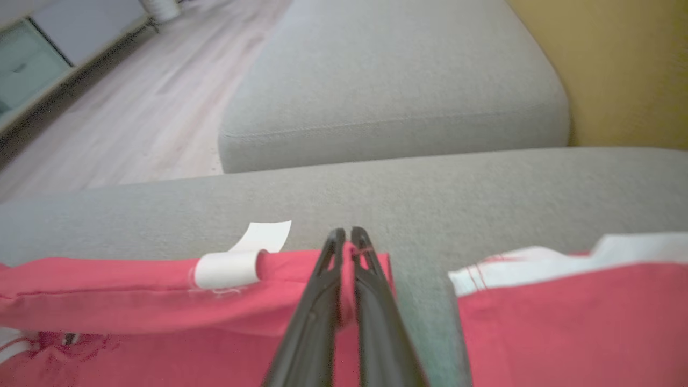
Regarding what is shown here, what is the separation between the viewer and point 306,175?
29.3 cm

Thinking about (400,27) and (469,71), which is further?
(400,27)

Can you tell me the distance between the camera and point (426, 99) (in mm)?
358

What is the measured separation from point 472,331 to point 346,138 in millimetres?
306

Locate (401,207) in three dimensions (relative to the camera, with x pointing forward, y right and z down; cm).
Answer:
(22.7, 4.9, -0.7)

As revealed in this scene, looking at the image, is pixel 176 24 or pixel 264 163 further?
pixel 176 24

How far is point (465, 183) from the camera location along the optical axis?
0.239m

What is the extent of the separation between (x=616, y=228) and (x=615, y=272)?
101 mm

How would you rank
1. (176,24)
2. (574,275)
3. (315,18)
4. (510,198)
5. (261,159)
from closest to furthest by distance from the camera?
1. (574,275)
2. (510,198)
3. (261,159)
4. (315,18)
5. (176,24)

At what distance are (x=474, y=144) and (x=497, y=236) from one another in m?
0.208

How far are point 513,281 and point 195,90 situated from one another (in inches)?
65.10

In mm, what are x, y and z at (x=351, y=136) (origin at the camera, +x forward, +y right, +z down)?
(380, 10, -113)

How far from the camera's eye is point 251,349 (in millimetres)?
160

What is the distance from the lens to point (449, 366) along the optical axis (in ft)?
0.478

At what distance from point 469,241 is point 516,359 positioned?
0.290 feet

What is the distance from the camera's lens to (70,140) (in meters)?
1.343

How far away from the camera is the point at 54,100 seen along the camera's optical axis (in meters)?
1.795

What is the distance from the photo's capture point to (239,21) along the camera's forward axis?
1.956 m

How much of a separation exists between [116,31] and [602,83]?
2839 mm

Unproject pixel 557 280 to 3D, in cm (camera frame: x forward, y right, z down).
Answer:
(12.5, 10.3, 3.2)

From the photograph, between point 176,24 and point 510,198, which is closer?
point 510,198

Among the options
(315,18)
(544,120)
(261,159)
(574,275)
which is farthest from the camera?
(315,18)

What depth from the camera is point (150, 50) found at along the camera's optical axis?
200.8 centimetres
